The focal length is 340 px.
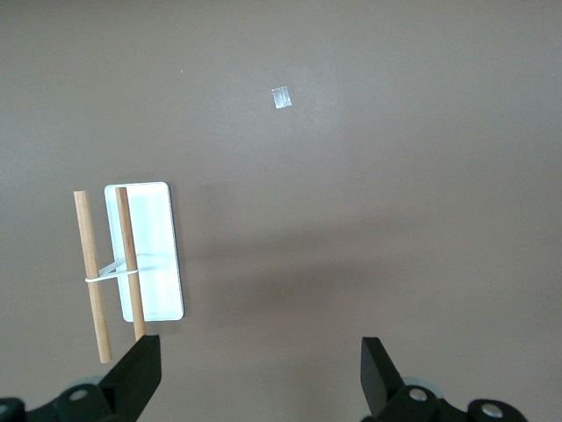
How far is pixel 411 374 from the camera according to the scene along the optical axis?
597 millimetres

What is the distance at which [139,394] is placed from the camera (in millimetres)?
130

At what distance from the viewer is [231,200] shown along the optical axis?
558 millimetres

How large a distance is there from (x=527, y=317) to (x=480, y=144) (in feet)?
1.00

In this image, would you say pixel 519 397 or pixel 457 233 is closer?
pixel 457 233

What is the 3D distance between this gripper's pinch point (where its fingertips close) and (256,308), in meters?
0.43

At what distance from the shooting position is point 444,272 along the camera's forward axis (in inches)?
22.25

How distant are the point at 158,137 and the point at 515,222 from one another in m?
0.59

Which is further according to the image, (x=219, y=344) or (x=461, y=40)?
(x=219, y=344)

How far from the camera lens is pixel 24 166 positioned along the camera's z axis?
1.840ft

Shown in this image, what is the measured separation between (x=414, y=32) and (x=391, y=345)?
50.7 centimetres

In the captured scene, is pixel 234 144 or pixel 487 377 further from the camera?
pixel 487 377

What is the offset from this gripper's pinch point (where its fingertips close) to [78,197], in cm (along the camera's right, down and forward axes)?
(-25.3, -8.5, 26.9)

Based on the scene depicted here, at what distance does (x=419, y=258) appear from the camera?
563 mm

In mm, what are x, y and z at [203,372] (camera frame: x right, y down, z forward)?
(-145, 284, 611)

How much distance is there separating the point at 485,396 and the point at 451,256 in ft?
0.88

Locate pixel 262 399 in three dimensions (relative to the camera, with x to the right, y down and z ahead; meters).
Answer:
(-0.038, 0.336, 0.615)

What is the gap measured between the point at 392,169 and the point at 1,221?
662mm

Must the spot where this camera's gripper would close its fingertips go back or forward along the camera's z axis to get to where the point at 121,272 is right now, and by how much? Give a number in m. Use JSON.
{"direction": "forward", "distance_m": 0.313}

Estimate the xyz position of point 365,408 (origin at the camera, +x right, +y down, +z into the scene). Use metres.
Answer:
(0.148, 0.349, 0.610)

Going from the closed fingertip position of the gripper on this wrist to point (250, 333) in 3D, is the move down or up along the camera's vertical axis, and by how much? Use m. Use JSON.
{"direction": "down", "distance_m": 0.146}

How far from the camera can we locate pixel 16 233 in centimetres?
58.0

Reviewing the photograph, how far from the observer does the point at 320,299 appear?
22.84 inches

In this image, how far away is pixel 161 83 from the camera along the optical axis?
0.53 metres

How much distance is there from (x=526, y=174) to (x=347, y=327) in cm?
38.1
